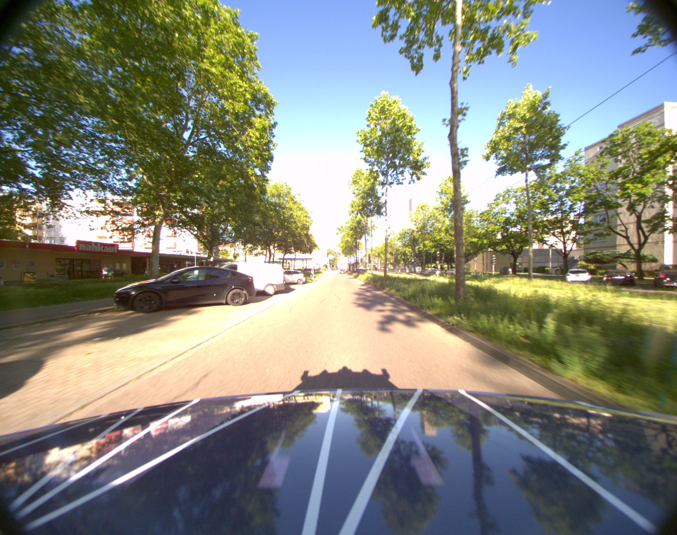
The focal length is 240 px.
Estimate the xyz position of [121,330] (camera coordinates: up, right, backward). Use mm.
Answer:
(-1635, -5973, -6488)

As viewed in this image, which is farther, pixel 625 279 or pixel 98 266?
pixel 98 266

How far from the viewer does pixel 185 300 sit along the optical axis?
8.68 m

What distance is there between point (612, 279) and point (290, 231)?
4170cm

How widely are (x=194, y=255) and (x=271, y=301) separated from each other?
4486 centimetres

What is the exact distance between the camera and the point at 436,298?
776 cm

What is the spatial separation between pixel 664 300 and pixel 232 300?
1757cm

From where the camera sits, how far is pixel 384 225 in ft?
64.0

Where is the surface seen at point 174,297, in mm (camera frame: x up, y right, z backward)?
(-974, -5876, -8466)

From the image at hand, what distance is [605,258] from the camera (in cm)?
3059

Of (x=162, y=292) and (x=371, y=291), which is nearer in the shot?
(x=162, y=292)

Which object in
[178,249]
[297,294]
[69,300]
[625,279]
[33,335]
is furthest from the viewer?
[178,249]

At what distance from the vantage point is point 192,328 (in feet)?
22.4

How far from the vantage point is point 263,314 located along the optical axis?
355 inches

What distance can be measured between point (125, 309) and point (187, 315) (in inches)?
67.1

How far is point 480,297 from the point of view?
8004 millimetres

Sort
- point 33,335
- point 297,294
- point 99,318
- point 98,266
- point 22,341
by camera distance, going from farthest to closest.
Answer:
point 98,266 → point 297,294 → point 99,318 → point 33,335 → point 22,341

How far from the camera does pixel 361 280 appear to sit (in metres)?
27.8

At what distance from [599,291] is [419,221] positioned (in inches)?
1306

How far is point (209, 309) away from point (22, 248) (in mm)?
26185

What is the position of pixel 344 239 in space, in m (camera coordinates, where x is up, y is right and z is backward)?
(7.31, 1.10, -56.78)

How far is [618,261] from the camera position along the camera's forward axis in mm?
29904

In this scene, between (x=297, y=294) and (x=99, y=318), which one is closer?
(x=99, y=318)
